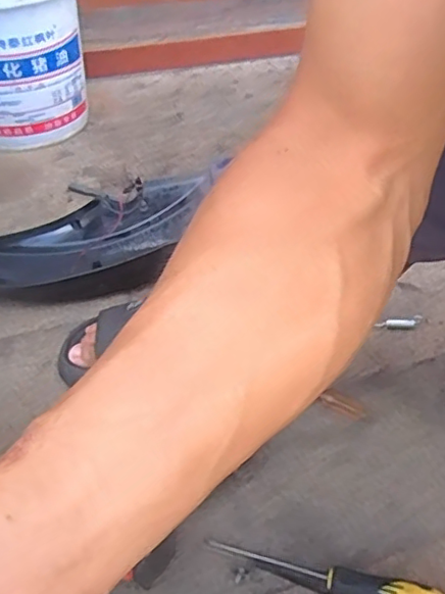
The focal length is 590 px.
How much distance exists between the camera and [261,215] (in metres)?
0.239

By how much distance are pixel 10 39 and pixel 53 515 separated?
39.13 inches

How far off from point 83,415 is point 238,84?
1.262m

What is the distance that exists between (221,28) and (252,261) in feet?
4.443

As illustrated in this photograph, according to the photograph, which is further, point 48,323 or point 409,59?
point 48,323

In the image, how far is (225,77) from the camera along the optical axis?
1.385 m

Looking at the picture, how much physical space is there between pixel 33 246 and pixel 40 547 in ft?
2.514

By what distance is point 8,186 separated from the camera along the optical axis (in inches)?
42.00

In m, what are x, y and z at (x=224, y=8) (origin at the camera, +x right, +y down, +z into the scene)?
(0.004, -0.753, 1.470)

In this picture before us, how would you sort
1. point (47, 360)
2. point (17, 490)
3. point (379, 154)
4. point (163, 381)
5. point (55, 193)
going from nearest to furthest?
1. point (17, 490)
2. point (163, 381)
3. point (379, 154)
4. point (47, 360)
5. point (55, 193)

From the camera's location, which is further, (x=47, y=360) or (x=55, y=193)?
(x=55, y=193)

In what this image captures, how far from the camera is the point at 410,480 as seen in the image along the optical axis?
0.670 m

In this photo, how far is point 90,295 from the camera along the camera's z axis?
85.0 cm

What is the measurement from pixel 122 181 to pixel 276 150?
869 millimetres

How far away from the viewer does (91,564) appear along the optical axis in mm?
201

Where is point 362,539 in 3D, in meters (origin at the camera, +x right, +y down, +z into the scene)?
(0.141, 0.239, 0.620)

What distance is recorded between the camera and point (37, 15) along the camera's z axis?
3.235 feet

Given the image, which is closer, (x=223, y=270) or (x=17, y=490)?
(x=17, y=490)

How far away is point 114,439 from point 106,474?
0.037ft

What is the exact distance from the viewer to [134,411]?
0.697 ft

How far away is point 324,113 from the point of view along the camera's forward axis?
0.245 metres

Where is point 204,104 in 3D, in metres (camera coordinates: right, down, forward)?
(-0.040, -0.434, 1.286)

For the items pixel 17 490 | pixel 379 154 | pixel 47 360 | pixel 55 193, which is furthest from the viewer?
pixel 55 193
